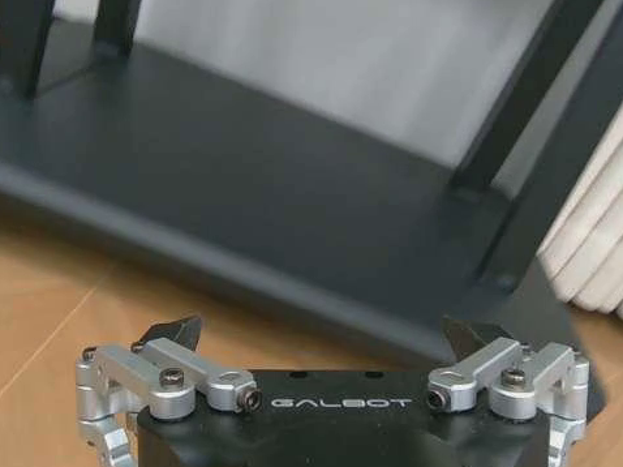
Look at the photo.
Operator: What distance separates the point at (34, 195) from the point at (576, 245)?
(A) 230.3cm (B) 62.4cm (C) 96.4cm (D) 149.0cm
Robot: B
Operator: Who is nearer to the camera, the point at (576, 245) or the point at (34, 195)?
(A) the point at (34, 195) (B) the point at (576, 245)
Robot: A
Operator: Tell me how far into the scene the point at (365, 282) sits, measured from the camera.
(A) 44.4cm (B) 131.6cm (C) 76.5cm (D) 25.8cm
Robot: A
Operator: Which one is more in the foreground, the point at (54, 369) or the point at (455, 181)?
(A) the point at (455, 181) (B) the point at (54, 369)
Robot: B
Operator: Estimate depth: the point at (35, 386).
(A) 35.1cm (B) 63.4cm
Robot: A
